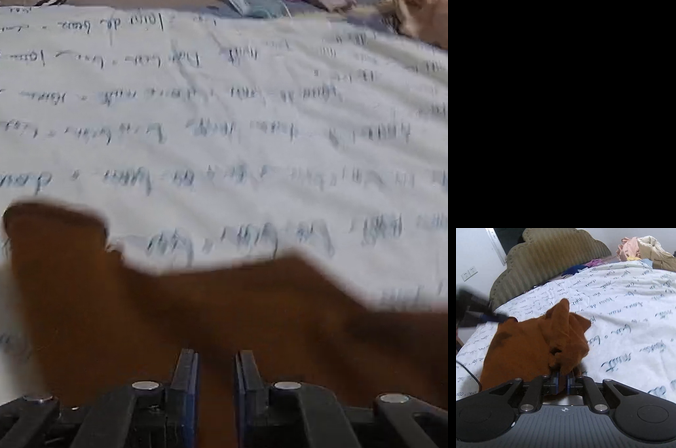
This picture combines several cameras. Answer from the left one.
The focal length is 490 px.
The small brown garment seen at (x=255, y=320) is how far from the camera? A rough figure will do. The depth is 25 cm.
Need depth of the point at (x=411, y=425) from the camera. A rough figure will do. That's 8 cm.
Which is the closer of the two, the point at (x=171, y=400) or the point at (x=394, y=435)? Should be the point at (x=394, y=435).
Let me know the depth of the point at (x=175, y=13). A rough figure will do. Roughly 54 cm from the viewpoint.
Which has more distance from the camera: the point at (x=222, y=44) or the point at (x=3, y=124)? The point at (x=222, y=44) is deeper.
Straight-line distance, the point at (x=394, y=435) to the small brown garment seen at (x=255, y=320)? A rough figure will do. It comes to 17 cm.
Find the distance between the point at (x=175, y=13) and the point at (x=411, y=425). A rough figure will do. roughly 55 cm
